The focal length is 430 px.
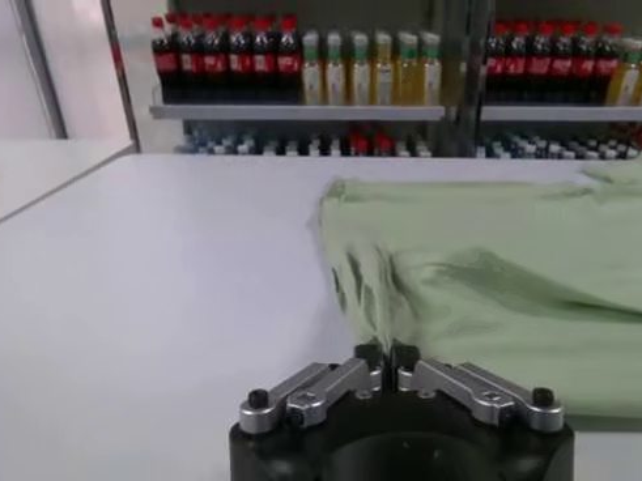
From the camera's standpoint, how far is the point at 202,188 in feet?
1.57

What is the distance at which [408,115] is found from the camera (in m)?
1.29

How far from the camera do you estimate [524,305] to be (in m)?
0.26

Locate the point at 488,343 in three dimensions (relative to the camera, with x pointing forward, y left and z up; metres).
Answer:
(0.241, -0.098, -0.060)

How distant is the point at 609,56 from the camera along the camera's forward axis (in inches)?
48.15

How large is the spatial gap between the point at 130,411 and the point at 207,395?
0.04 m

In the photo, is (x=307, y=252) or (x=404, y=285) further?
(x=307, y=252)

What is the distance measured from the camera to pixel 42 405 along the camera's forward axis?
215mm

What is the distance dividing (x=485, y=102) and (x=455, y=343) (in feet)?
4.04

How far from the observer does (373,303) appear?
0.847 ft

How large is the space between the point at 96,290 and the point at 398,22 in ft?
4.89

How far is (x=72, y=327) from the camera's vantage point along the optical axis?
26.9cm

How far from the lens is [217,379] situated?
0.22m

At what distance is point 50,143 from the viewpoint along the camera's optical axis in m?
0.67

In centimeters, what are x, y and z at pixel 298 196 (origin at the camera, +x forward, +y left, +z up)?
(45.5, 2.2, 4.6)

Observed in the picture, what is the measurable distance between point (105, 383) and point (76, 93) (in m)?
2.17

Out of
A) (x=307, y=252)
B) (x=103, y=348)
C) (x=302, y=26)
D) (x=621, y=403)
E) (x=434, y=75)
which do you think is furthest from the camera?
(x=302, y=26)

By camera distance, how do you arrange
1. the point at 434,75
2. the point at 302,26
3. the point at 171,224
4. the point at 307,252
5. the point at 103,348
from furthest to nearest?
1. the point at 302,26
2. the point at 434,75
3. the point at 171,224
4. the point at 307,252
5. the point at 103,348

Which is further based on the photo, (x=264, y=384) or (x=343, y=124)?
(x=343, y=124)

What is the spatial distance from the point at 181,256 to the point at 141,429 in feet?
0.54

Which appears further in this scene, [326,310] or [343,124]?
[343,124]

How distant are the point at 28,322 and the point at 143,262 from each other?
83 mm

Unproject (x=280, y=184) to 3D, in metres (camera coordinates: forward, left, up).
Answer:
(0.489, 0.044, 0.062)
